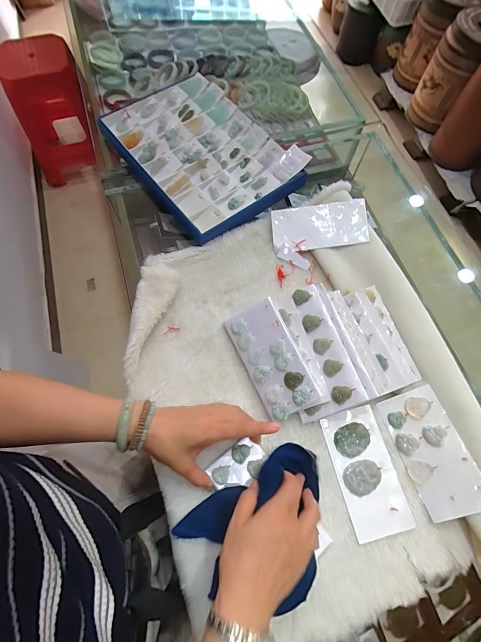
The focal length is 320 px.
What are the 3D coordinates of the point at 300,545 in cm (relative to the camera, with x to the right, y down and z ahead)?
(6.1, 23.0, 33.0)

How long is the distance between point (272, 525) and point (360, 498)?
15.1 centimetres

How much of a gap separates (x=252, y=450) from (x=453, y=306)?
506 mm

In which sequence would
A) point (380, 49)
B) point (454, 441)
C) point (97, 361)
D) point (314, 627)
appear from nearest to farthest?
1. point (314, 627)
2. point (454, 441)
3. point (97, 361)
4. point (380, 49)

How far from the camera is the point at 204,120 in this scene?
615 mm

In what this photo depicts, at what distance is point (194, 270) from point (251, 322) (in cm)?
13.2

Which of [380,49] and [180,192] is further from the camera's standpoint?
[380,49]

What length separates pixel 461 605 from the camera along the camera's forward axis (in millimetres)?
453

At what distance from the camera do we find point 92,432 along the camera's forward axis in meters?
0.367

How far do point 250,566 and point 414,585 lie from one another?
226 millimetres

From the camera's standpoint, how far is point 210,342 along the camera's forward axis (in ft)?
1.577

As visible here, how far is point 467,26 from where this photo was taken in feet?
4.608

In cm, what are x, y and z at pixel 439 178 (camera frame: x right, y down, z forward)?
(103.9, -74.3, 167.6)

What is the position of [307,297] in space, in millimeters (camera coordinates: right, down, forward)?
(98, -35, 471)

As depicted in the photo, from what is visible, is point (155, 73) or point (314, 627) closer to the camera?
point (314, 627)

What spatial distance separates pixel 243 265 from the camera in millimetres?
529

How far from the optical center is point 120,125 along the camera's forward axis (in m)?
0.599

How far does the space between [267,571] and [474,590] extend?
38.7cm

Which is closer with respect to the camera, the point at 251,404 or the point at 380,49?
the point at 251,404

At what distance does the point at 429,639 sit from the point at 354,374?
375mm

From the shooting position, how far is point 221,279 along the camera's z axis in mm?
516

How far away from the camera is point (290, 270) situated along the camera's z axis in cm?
52.8

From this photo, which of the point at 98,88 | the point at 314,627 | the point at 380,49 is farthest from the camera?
the point at 380,49
